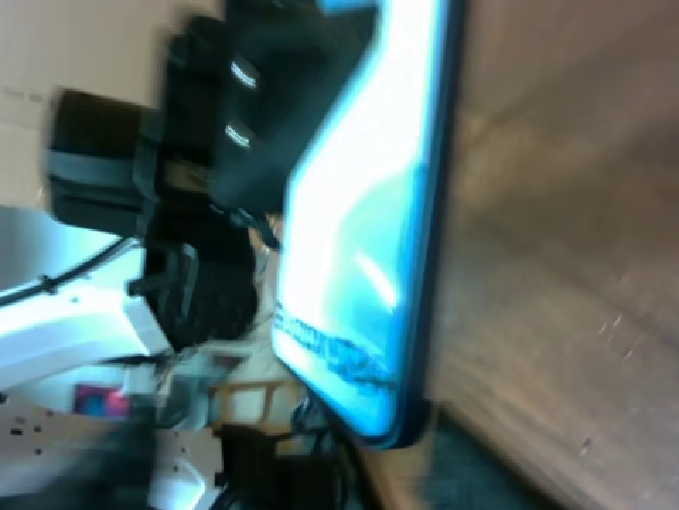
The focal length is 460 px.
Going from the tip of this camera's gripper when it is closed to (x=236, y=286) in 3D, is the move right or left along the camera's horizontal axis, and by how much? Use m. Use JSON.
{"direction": "left", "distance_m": 0.053}

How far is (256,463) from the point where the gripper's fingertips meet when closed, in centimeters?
38.1

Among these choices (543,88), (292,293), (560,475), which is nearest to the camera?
(292,293)

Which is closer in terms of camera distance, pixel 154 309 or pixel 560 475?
pixel 154 309

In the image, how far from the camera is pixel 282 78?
137 millimetres

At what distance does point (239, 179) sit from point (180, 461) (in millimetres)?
336

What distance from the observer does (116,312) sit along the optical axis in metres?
0.264

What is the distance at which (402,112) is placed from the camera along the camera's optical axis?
90 mm

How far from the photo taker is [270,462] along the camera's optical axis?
0.447m

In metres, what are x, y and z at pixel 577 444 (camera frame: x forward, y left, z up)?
(0.281, -0.140, -0.111)

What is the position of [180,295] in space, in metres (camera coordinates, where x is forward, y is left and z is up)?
(0.265, 0.095, -0.024)

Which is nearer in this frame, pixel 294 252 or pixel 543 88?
pixel 294 252

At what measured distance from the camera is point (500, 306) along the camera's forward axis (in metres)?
0.352

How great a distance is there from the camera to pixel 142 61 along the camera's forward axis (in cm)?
72.0

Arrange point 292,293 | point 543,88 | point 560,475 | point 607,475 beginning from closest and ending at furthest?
point 292,293, point 607,475, point 560,475, point 543,88

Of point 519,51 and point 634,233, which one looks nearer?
point 634,233

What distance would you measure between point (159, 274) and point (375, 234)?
206 millimetres

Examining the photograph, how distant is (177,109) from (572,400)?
0.901 feet

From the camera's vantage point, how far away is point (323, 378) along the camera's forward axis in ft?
0.365

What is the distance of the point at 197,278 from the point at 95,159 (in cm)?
8.4

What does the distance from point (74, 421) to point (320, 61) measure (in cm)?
38.7

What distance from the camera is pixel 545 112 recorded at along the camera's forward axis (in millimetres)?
338

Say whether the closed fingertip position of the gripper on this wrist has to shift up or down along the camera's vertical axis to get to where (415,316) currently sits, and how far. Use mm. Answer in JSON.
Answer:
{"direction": "up", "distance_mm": 23}

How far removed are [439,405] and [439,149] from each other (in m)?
0.352

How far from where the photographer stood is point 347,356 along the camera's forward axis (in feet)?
0.330

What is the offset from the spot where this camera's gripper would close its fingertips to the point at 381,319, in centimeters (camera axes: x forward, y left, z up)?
(-0.5, -1.6, 2.2)

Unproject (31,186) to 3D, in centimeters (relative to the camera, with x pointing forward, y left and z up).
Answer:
(72.5, 51.7, 11.5)
